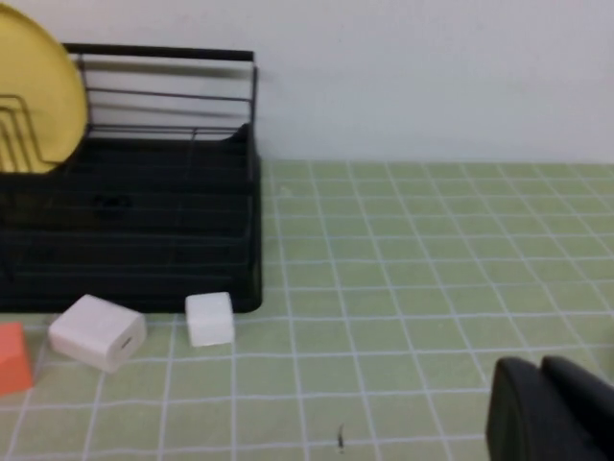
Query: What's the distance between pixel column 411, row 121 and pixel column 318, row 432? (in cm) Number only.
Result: 46.7
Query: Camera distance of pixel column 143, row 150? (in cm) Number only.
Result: 69.6
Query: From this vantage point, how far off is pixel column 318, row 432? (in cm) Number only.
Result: 42.4
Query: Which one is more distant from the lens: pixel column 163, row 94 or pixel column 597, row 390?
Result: pixel column 163, row 94
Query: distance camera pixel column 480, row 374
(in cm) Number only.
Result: 48.7
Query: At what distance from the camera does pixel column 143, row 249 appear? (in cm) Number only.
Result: 54.5
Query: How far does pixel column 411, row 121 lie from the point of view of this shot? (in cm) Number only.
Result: 76.0
